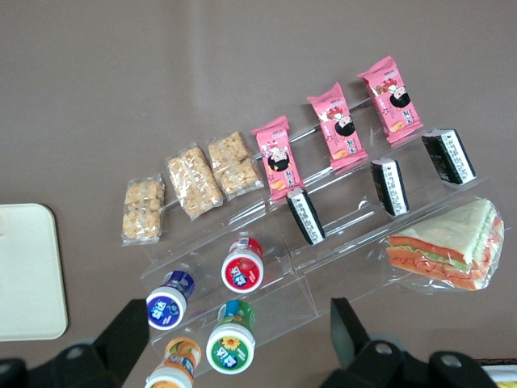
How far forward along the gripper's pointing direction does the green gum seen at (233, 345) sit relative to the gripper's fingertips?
7.1 inches.
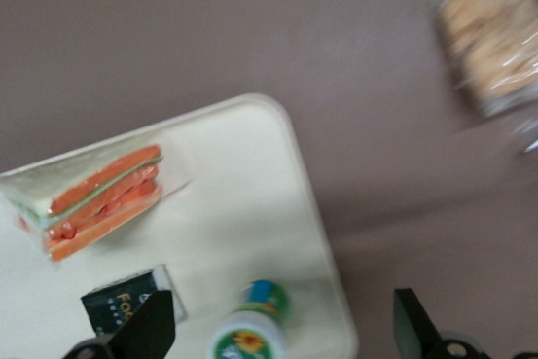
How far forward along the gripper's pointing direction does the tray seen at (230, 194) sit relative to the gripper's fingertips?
7.3 inches.
